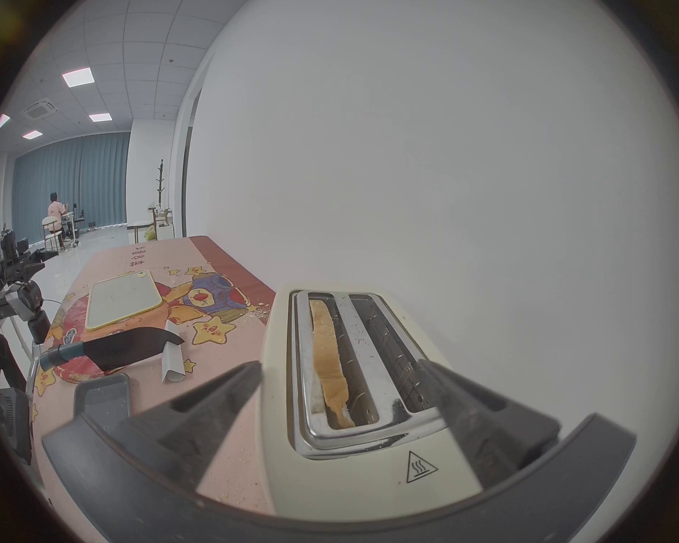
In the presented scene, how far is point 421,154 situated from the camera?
8.04 inches

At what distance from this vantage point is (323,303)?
0.546ft

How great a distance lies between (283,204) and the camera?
0.39 meters

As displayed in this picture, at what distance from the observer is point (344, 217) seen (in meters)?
0.30

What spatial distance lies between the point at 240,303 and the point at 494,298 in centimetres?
47.2

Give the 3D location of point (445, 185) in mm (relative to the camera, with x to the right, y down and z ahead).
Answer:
(129, -106, 195)

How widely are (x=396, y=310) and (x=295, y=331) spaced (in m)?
0.11

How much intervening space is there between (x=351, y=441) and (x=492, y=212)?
0.24m

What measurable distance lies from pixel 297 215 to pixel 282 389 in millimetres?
340

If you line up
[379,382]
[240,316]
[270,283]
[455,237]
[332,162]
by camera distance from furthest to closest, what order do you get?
[270,283]
[240,316]
[332,162]
[455,237]
[379,382]

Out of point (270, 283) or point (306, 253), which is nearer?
point (306, 253)

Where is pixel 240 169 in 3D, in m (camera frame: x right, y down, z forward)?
(-0.326, -0.335, 0.519)

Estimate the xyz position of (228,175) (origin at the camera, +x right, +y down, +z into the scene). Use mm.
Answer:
(-423, -367, 591)

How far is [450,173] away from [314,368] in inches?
9.71

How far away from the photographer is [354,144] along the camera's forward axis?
26.1cm

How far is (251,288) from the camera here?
47.3 centimetres

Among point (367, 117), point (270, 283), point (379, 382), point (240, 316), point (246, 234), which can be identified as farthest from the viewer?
point (246, 234)

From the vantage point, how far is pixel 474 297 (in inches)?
7.59

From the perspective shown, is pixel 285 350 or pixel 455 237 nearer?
pixel 285 350

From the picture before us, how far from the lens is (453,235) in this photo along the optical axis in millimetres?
200

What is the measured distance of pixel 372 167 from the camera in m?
0.25

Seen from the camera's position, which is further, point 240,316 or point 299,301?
point 240,316

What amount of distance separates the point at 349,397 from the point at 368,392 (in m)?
0.01
